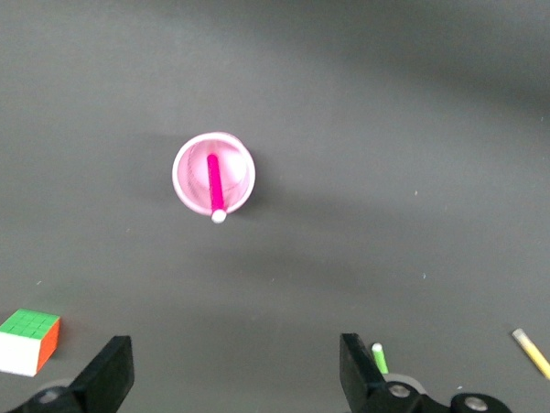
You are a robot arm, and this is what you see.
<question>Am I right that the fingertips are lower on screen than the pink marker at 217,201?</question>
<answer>Yes.</answer>
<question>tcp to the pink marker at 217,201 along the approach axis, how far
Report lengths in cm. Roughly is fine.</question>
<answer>About 24cm along the axis.</answer>
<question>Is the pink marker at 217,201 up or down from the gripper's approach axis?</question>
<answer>You'd move up.</answer>
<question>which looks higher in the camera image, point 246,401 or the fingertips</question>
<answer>The fingertips are higher in the camera image.</answer>
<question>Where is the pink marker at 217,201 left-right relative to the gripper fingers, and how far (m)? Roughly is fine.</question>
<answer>Close to 0.04m to the left.</answer>
